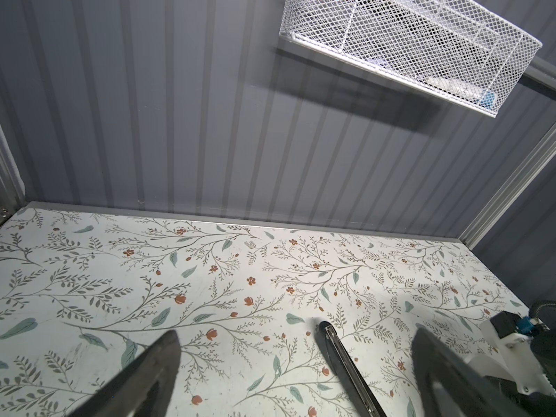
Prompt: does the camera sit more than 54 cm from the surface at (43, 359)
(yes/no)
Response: No.

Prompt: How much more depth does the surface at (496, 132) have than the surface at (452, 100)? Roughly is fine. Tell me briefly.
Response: By about 20 cm.

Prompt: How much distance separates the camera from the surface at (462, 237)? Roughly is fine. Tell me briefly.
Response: The depth is 78 cm.

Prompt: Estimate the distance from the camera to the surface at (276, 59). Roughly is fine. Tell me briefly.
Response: It's 41 cm away.

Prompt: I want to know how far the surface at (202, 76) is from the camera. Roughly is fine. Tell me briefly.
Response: The surface at (202, 76) sits about 41 cm away.

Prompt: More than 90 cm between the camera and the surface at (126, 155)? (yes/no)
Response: No.

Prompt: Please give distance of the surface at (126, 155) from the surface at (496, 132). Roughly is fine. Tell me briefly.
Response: Best guess: 86 cm.

